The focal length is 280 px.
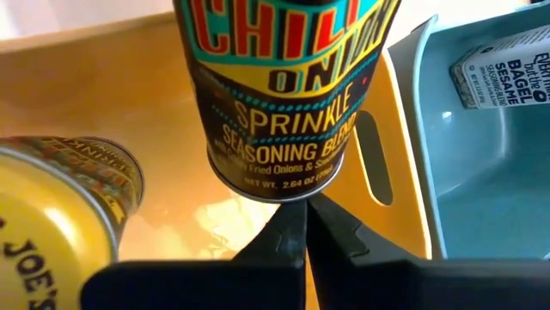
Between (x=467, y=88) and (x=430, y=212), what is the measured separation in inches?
6.13

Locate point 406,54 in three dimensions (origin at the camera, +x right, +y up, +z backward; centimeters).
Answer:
(5.8, 4.3, -12.1)

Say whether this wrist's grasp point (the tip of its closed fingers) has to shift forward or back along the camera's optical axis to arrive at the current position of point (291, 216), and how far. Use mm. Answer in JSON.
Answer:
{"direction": "back", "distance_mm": 30}

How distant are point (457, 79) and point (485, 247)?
0.134 metres

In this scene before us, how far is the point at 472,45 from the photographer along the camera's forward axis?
0.742ft

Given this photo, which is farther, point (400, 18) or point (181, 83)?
point (400, 18)

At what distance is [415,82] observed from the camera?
0.116 meters

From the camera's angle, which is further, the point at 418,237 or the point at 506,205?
the point at 506,205

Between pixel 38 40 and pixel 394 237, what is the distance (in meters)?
0.149

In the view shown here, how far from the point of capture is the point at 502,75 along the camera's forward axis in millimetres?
200

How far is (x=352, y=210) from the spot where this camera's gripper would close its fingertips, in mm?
52

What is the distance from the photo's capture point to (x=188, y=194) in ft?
0.526

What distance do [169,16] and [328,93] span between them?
0.185 ft

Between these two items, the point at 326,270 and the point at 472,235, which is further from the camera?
the point at 472,235

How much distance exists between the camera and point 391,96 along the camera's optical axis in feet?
0.358

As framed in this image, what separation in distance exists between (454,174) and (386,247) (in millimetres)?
220

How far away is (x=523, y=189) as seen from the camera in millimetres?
218

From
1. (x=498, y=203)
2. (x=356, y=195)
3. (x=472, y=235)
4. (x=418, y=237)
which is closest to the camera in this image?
(x=418, y=237)

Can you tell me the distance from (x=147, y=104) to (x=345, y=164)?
0.106 meters

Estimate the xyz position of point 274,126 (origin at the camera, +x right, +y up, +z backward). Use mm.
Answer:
(0, 7, -67)

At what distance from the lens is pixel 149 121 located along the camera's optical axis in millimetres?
150

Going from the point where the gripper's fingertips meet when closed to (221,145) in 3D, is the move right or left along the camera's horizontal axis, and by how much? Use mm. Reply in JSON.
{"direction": "left", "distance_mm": 25}

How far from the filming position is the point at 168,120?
0.153m

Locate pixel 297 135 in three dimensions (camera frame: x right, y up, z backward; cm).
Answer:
(0.6, 0.5, -7.0)

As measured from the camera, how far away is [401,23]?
0.704 ft

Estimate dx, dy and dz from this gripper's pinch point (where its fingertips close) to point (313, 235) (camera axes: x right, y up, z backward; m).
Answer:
(0.002, -0.006, 0.023)

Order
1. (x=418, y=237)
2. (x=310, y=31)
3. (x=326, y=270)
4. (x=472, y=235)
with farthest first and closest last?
(x=472, y=235) > (x=418, y=237) > (x=326, y=270) > (x=310, y=31)
